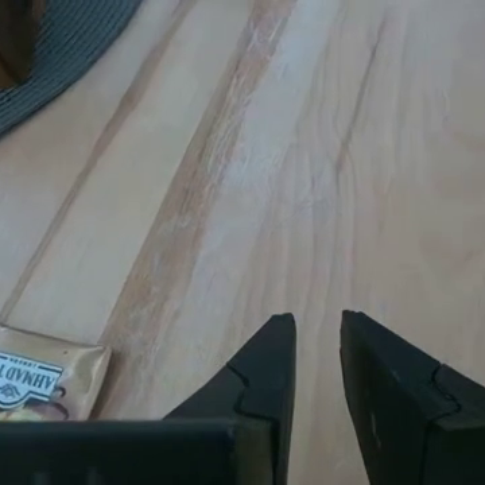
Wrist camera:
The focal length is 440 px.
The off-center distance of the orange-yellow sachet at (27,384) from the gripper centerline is 0.102 meters left.
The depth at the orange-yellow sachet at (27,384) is 0.161 meters.
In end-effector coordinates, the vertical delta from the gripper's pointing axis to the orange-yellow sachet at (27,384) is 0.048 meters down.
